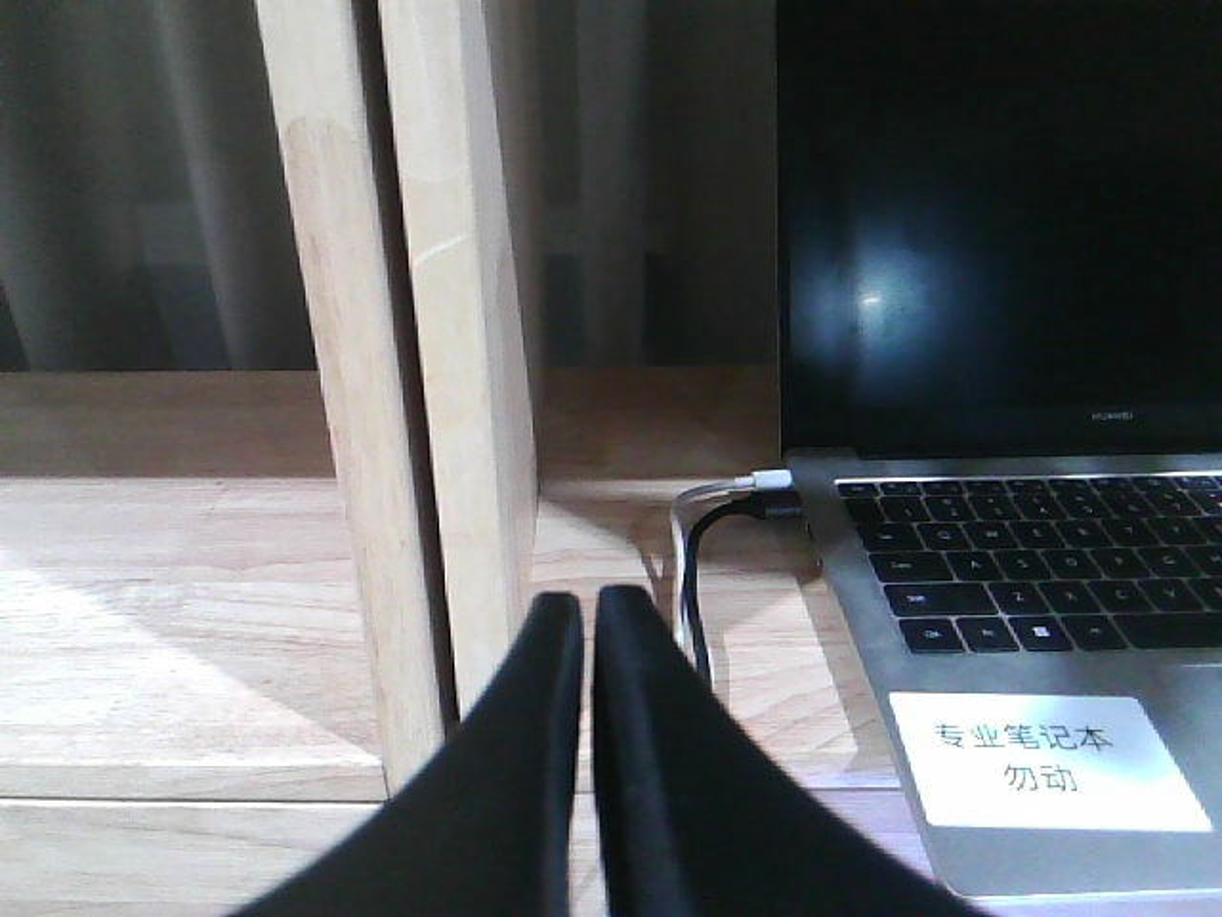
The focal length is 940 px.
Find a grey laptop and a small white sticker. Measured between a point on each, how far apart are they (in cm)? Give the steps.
Grey laptop: pixel (1003, 167), depth ≈ 42.5 cm
Small white sticker: pixel (999, 759), depth ≈ 28.6 cm
Gap across the image ≈ 22.4 cm
Depth gap = 42.5 - 28.6 = 13.9 cm
Distance = √(gap across the image² + depth gap²) = √(22.4² + 13.9²) = 26.4 cm
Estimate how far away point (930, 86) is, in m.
0.411
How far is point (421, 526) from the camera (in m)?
0.264
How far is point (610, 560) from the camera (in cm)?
39.6
